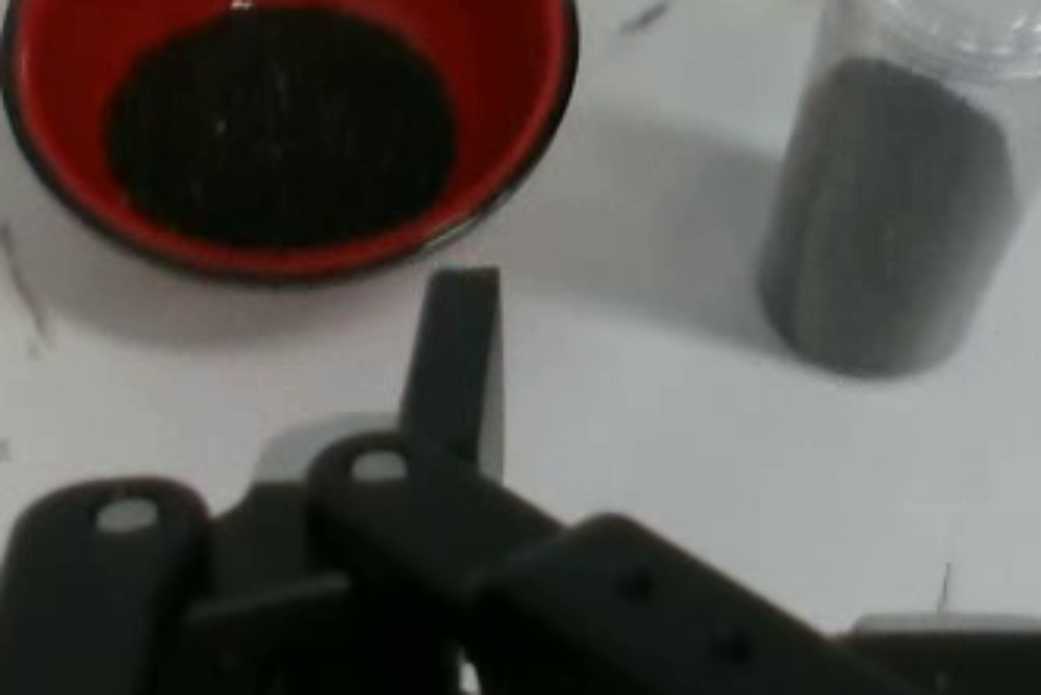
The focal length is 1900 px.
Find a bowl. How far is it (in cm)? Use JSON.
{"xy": [287, 45], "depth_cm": 57.4}
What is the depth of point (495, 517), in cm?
13.1
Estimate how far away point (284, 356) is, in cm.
53.5
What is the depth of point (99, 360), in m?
0.532
